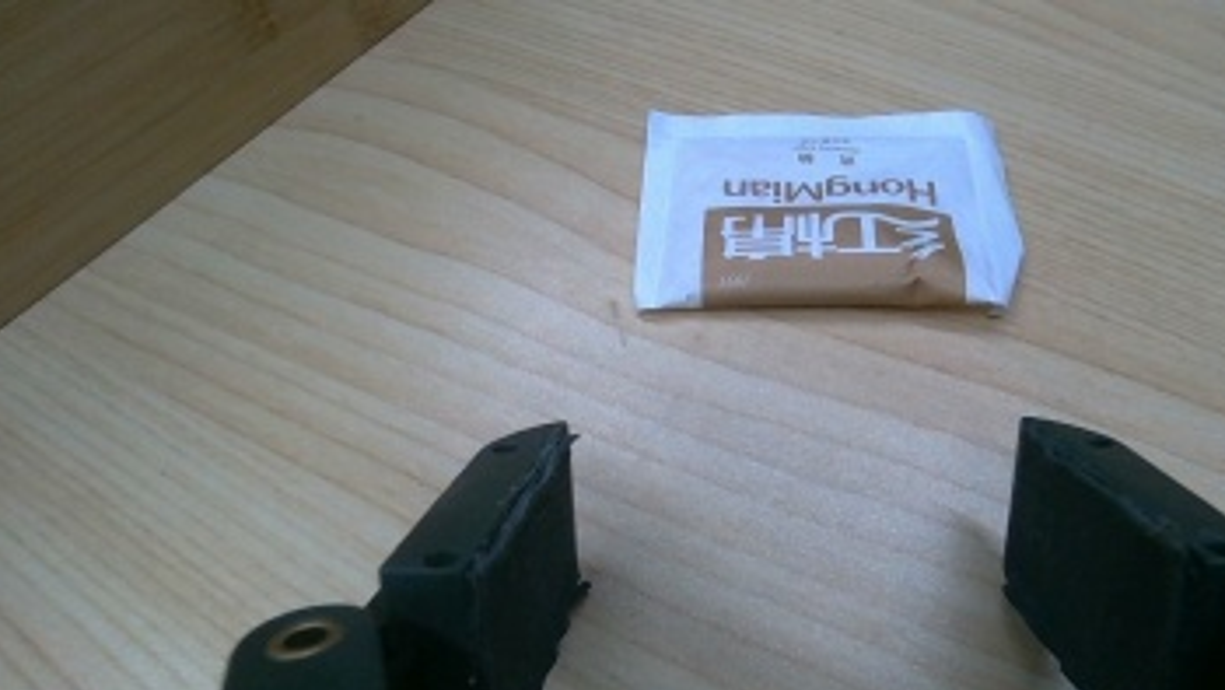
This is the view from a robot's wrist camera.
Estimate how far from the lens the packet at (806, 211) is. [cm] About 13.4 cm.
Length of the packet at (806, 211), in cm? It measures roughly 6.7 cm.
